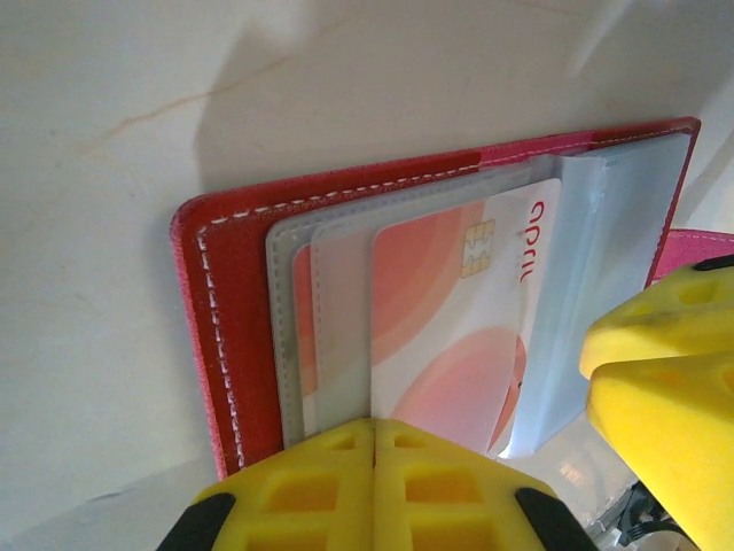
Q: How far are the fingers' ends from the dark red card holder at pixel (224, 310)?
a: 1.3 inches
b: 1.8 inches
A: b
